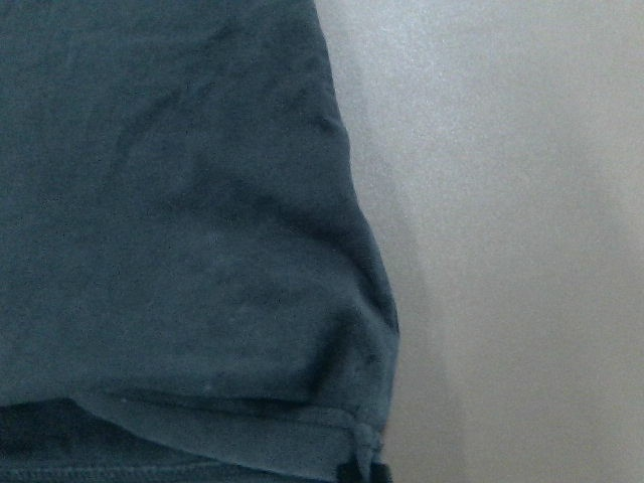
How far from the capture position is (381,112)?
0.202 m

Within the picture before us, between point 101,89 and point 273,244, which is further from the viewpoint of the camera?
point 101,89

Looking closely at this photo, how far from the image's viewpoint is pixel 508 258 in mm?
178

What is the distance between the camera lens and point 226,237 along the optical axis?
0.598 feet

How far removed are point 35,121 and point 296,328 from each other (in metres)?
0.158

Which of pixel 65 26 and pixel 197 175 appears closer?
pixel 197 175

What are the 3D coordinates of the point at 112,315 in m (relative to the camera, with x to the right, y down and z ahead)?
(-0.080, 0.028, 0.175)

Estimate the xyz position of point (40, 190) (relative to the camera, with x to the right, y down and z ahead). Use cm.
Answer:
(-12.2, -2.1, 20.1)

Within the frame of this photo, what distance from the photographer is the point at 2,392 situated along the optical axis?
6.53 inches

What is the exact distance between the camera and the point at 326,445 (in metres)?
0.151

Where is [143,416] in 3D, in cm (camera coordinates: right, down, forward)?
(-6.3, 6.1, 16.2)

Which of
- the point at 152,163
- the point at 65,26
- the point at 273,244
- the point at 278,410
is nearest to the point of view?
the point at 278,410

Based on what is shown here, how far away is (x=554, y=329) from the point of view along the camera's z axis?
0.553 ft

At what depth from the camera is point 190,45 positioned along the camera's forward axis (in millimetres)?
218

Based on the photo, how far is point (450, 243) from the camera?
182mm

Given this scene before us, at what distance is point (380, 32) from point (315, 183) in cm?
8.7

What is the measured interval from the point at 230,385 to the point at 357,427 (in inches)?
1.75

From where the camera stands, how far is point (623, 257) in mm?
174

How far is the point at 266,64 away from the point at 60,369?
0.148m

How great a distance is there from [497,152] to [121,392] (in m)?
0.171

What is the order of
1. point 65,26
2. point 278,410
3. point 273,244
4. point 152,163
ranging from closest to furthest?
1. point 278,410
2. point 273,244
3. point 152,163
4. point 65,26

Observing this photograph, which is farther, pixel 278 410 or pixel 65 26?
pixel 65 26

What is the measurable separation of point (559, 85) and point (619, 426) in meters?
0.136
